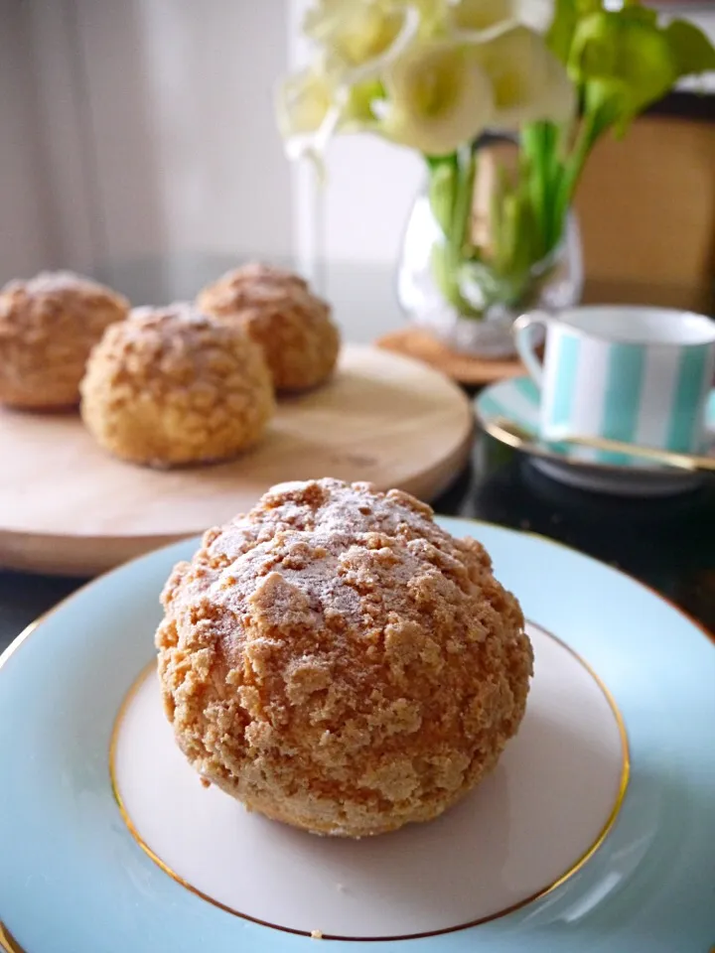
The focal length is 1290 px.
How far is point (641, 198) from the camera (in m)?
1.119
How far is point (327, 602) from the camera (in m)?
0.463
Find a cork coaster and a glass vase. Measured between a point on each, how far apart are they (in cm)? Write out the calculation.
Cork coaster: at (449, 357), depth ~ 83.9 cm
Glass vase: at (475, 278), depth ~ 82.2 cm
Difference across the image ~ 5.2 cm
Depth difference = 83.9 - 82.2 = 1.7 cm
Straight-line distance = sqrt(difference across the image**2 + depth difference**2) = sqrt(5.2**2 + 1.7**2) = 5.5 cm
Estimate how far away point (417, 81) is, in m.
0.705
